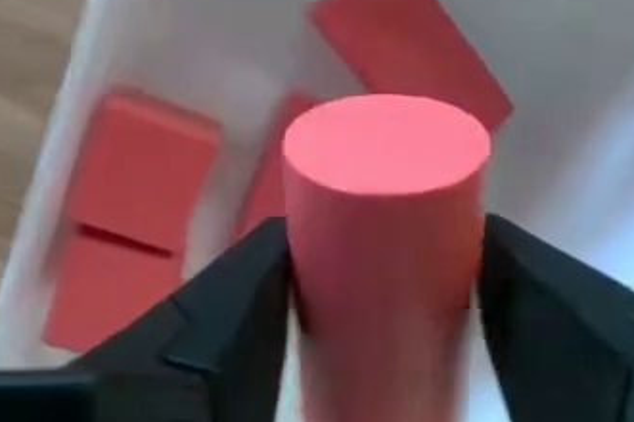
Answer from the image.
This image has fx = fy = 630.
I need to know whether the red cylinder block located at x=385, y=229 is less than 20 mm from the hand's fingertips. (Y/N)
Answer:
N
